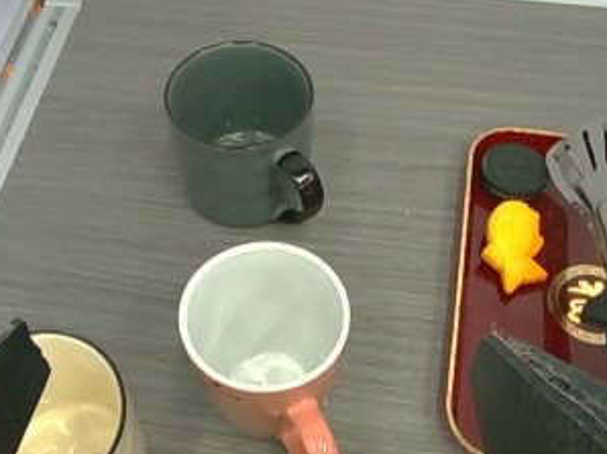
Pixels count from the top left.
- If this photo were turned upside down, which would then appear higher in it: the black round sweet or the pink mug located at (261, 308)?
= the pink mug
- If this photo were flipped horizontally, left to right, would the black round sweet be on the left or right side of the pink mug located at (261, 308)?
= left
- Which would be the incorrect pick if the instruction was 'take the one on the right in this view', the pink mug located at (261, 308) or the black round sweet?
= the pink mug
